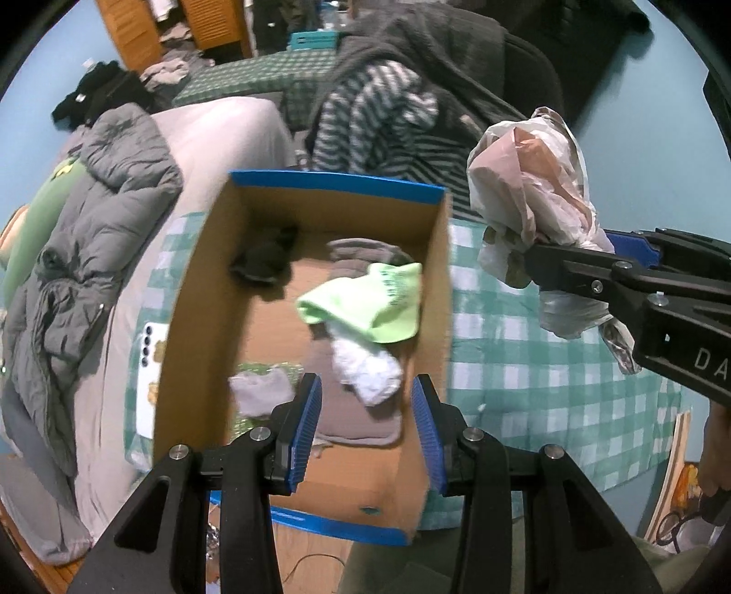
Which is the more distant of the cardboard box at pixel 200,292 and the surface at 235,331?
That's the surface at 235,331.
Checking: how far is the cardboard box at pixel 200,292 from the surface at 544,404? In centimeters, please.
~41.1 cm
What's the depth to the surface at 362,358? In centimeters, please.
About 22.8 cm from the camera.
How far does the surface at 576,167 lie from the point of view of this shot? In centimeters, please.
It's roughly 8.4 cm from the lens.
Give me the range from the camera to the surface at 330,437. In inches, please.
I'd estimate 10.3 in.
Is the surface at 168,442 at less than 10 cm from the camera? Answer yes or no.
No.
